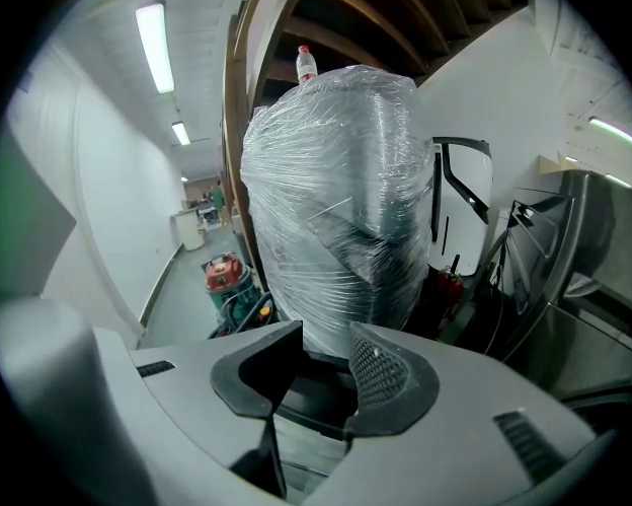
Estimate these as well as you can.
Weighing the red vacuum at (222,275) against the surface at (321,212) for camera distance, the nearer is the surface at (321,212).
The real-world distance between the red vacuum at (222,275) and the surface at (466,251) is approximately 1.384 m.
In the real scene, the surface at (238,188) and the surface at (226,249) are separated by 1.729 m, point to point.
